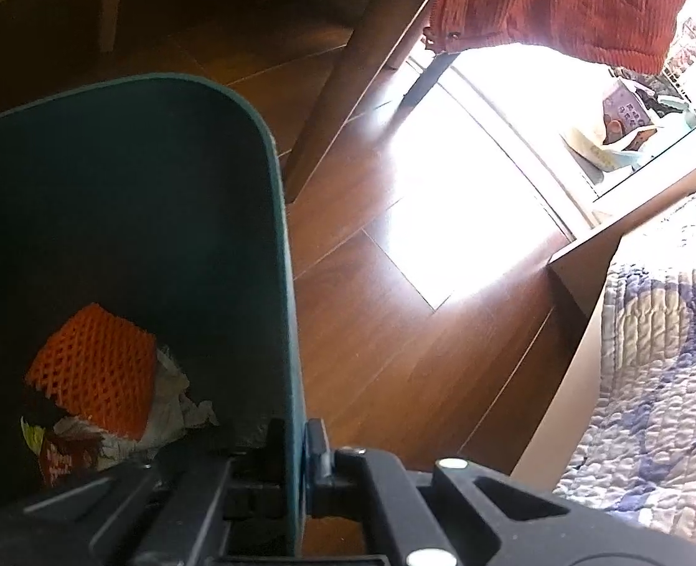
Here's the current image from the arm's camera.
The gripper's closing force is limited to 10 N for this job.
Operator: Determine whether the spot at pixel (558, 335) is positioned at a distance of less than 1 meter from the camera. (yes/no)
Robot: yes
Operator: Which object lies further away from the lens, the spot at pixel (104, 482) or the spot at pixel (544, 304)?
Robot: the spot at pixel (544, 304)
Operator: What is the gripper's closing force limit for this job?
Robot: 10 N
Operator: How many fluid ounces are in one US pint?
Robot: 16 fluid ounces
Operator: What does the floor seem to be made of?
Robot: Wood or wood-look planks
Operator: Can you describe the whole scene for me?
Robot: A dark gripper is at the rim of a green bin that has an orange mesh and some crumpled scraps inside. Beyond it is a shiny brown floor with bright light falling across it. A quilted fabric with a blue and white pattern is on the right, and a reddish cloth hangs near the top.
Operator: Please tell me the depth of the wooden floor at (400, 345) as seen from the camera.
Robot: 0.510 meters
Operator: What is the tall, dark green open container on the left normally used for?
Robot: Holding trash
